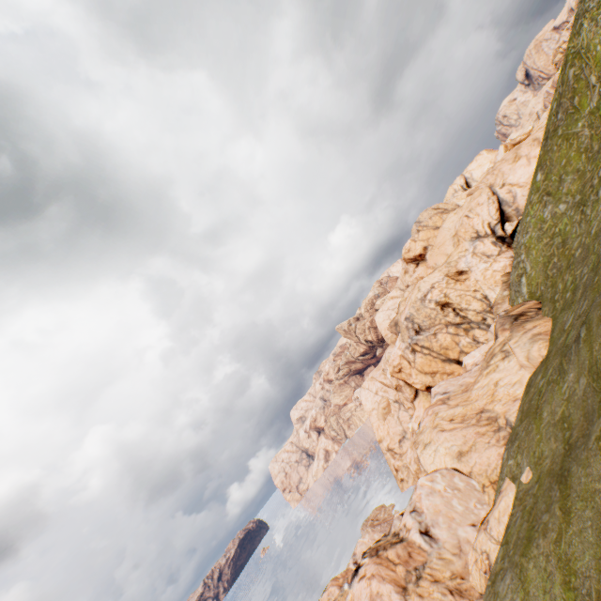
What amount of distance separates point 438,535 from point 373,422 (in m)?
61.1

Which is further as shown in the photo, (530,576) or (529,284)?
(529,284)

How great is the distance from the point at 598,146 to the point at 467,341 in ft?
91.3

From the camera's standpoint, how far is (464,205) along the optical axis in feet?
177

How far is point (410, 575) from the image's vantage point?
17.6m

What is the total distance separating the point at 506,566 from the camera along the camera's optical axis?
14.2 m

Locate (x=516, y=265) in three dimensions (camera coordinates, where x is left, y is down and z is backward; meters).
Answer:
(-26.58, -4.32, -36.91)

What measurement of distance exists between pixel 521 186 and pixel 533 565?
4855 cm

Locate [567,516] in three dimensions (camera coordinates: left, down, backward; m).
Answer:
(-9.89, 7.98, -11.12)

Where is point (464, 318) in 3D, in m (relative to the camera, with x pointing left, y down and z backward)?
(-25.54, 2.85, -46.84)

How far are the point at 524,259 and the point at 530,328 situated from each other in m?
12.7

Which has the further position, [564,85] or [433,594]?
[564,85]

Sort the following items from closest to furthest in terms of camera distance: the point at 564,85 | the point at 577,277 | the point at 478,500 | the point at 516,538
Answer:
the point at 516,538
the point at 478,500
the point at 577,277
the point at 564,85

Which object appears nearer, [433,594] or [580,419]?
[580,419]

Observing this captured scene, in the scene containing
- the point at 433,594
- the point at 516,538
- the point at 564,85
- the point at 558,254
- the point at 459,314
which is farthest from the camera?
the point at 459,314

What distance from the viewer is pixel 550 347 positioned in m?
22.5

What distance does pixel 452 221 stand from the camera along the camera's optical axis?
57.5 meters

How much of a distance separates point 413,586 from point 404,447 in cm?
5963

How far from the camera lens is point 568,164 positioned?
30.1 metres

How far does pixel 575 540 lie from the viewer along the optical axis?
10289 mm

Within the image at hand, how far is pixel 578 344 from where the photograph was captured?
1543 centimetres

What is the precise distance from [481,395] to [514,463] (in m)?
9.89

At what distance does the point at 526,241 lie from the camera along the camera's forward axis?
35.4 m
